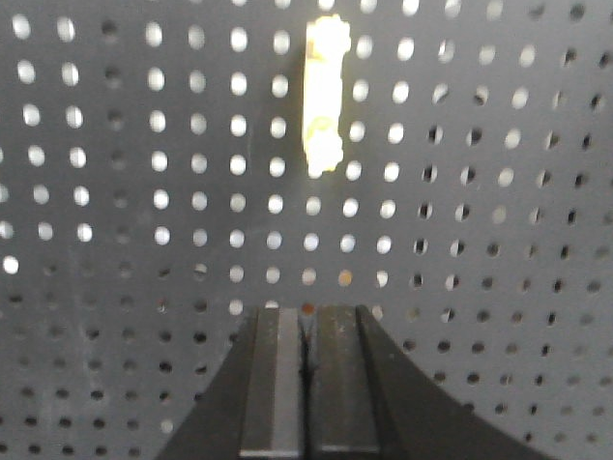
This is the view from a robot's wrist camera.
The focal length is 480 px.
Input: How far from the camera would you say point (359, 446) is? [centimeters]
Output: I'd estimate 7.4 cm.
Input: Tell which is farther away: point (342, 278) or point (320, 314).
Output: Probably point (342, 278).
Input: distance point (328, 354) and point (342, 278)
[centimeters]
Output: Roughly 11.9 cm.
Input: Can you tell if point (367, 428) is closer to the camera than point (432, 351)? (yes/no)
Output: Yes
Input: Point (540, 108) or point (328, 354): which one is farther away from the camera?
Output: Point (540, 108) is the more distant one.
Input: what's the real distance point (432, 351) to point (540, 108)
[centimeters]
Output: About 11.6 cm.
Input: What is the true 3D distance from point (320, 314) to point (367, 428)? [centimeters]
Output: I get 3.4 cm.
